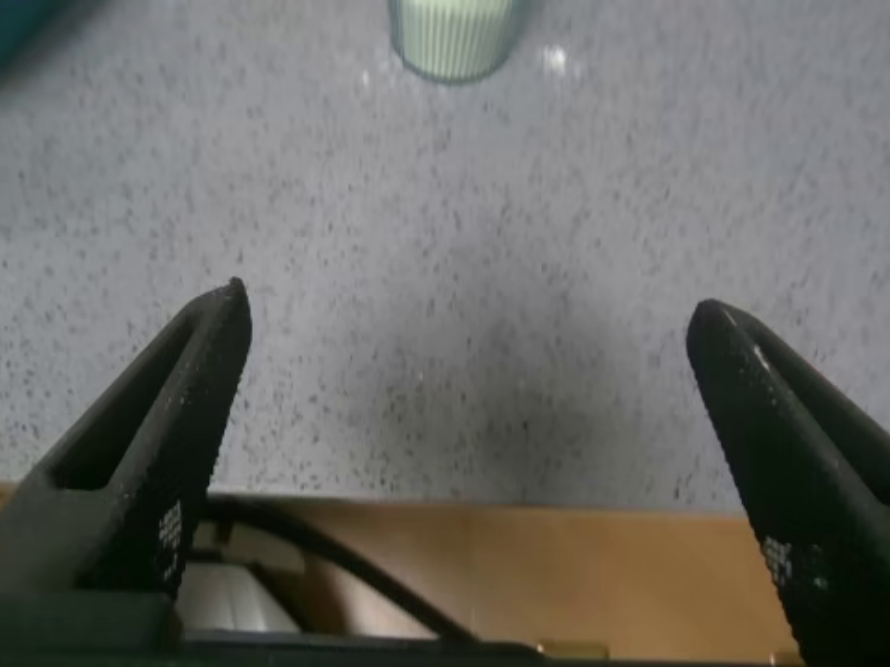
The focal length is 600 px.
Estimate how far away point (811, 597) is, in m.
0.082
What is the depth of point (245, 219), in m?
0.311
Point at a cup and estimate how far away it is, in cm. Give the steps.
Location: (460, 34)
Edges: (392, 42), (514, 42)
Size in the image = 514 − 392 = 122 px
True size ≈ 6.7 cm
Distance = focal length × true size ÷ size in the image = 600 × 6.7 ÷ 122 = 33.0 cm
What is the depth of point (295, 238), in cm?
30.9
